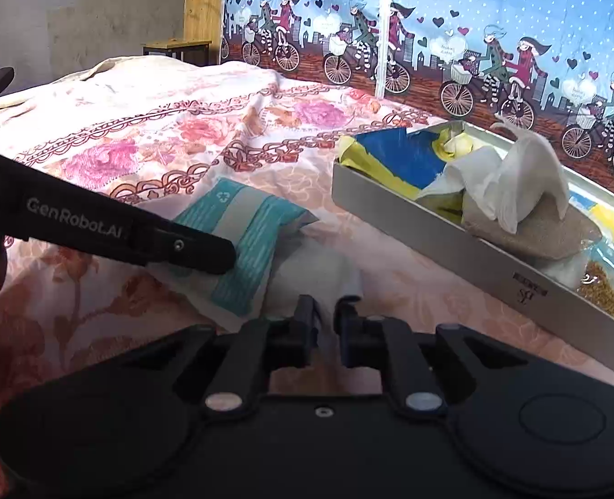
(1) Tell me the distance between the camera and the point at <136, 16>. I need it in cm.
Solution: 194.0
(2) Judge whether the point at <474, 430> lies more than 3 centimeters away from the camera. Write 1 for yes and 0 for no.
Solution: 1
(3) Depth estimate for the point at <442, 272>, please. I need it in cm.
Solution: 21.4
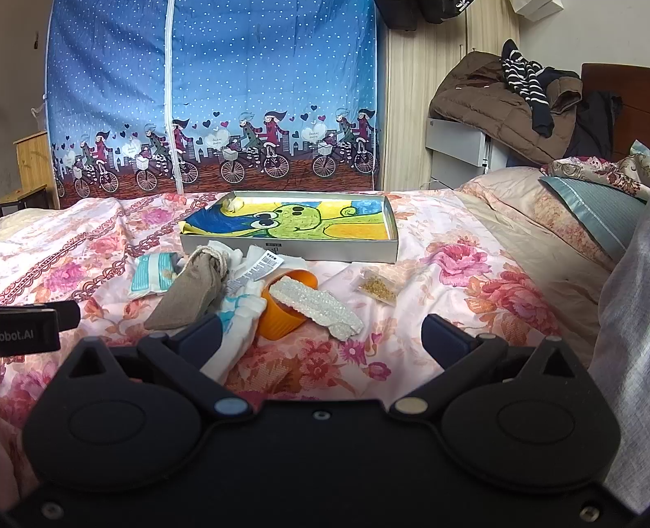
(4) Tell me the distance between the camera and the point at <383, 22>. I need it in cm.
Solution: 100.2
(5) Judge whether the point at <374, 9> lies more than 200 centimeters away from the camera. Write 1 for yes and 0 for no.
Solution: 0
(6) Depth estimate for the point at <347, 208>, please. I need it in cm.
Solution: 58.3
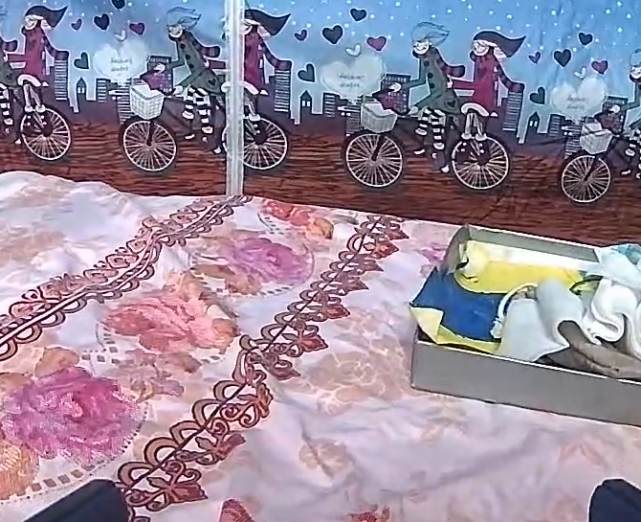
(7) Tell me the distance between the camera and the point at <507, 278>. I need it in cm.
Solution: 69.7
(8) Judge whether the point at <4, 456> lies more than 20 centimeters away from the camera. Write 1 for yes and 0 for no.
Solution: 1
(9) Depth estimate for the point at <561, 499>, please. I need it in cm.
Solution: 38.6
